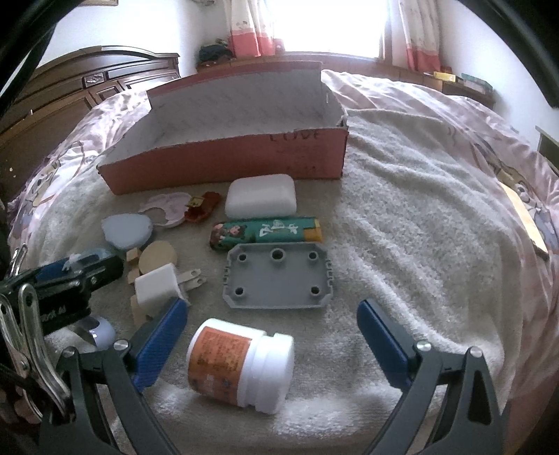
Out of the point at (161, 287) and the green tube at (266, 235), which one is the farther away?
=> The green tube is further.
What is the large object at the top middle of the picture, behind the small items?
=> A reddish-brown and white box
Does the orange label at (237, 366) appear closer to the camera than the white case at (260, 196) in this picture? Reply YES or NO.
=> YES
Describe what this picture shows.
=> Various small items and a box lie on a rumpled light grey cover, with dark gripper fingers in the foreground and a bright window with curtains behind.
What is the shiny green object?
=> It is a short green cylinder that looks like a tube or a battery.
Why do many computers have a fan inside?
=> The fan moves air through the computer to keep its parts from getting too hot.
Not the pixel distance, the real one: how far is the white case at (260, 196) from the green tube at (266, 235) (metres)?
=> roughly 0.031 meters
